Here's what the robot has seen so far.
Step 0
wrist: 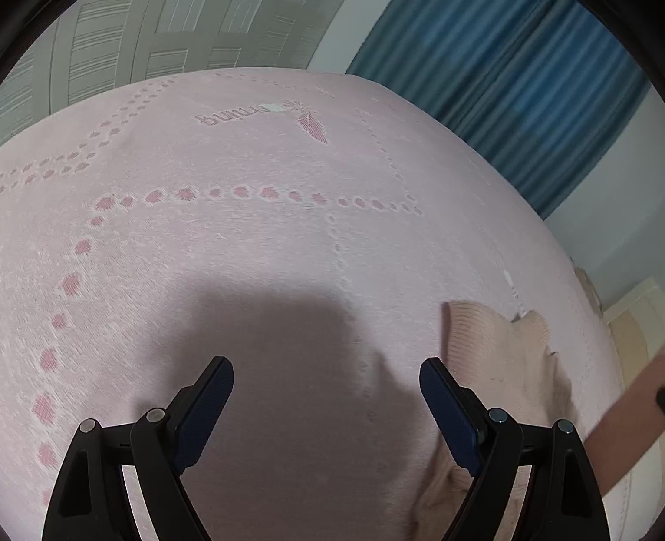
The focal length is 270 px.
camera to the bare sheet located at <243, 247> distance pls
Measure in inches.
6.7 in
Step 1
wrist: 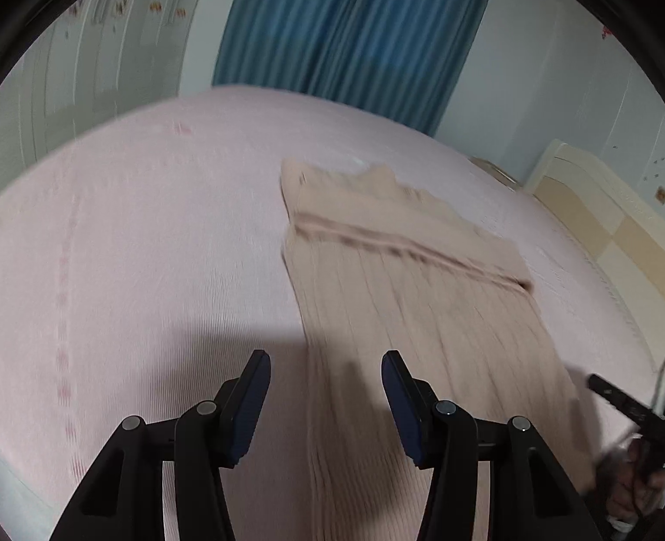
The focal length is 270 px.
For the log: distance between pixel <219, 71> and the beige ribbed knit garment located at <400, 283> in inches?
91.3 in
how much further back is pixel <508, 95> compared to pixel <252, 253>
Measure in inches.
53.2 in
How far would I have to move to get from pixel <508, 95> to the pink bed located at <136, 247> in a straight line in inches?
105.0 in
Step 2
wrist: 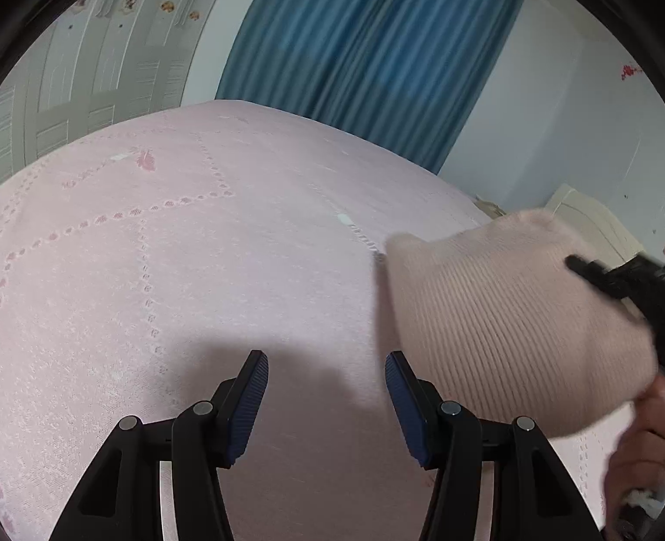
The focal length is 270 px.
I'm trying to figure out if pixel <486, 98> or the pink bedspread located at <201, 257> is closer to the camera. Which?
The pink bedspread located at <201, 257>
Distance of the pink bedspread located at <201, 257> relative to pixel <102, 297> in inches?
4.6 in
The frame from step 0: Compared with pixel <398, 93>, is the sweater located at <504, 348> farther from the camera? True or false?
False
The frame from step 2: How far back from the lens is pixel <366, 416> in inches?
7.5 in
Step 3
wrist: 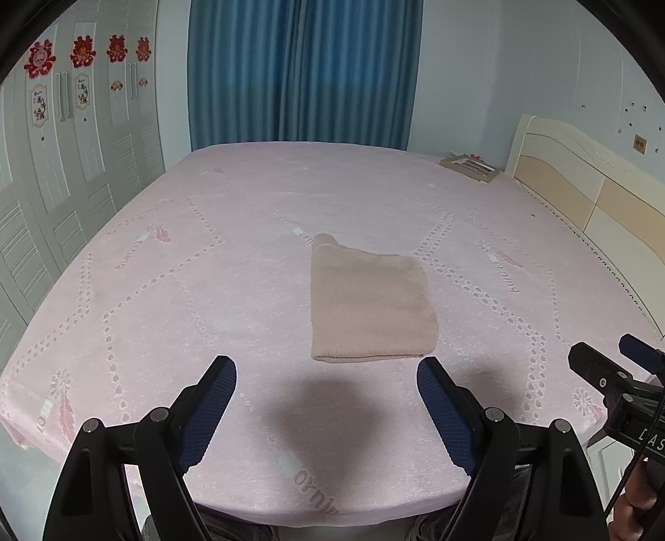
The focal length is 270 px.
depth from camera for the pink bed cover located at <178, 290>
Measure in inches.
18.8 in
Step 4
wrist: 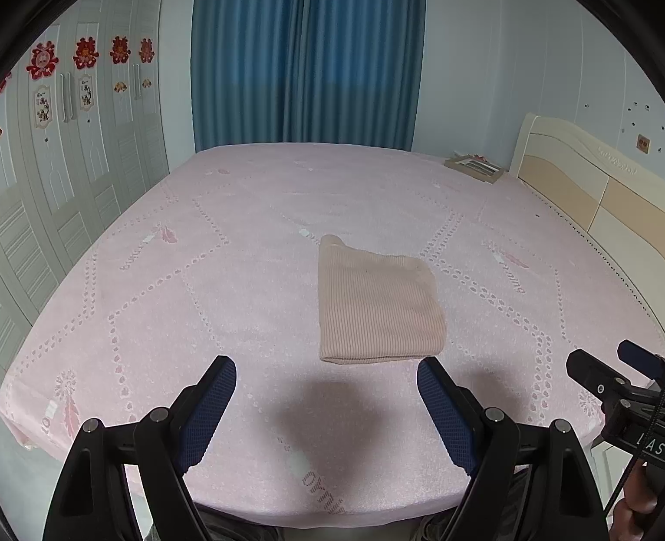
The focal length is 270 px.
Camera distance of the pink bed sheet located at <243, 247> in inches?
24.1 in
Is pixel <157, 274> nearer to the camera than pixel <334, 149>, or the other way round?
Pixel <157, 274>
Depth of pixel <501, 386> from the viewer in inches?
14.0 in
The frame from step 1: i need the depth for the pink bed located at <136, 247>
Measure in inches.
7.2 in
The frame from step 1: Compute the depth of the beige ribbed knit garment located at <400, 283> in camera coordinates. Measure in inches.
9.3 in
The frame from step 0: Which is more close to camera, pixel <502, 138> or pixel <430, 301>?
Pixel <430, 301>
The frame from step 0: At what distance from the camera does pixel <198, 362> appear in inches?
4.5 in
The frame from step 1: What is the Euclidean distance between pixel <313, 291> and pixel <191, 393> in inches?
4.5 in
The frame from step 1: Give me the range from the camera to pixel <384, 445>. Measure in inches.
5.0 in
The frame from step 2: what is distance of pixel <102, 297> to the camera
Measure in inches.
6.9 in
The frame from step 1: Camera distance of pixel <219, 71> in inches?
62.1 in
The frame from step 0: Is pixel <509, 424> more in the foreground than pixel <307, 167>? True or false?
True
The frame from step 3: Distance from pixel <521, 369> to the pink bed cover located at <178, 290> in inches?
27.0 in
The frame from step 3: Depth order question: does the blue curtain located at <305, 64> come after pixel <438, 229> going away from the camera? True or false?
True
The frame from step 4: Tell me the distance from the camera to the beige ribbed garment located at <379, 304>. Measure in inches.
18.9 in
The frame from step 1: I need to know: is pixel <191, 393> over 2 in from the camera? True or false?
True
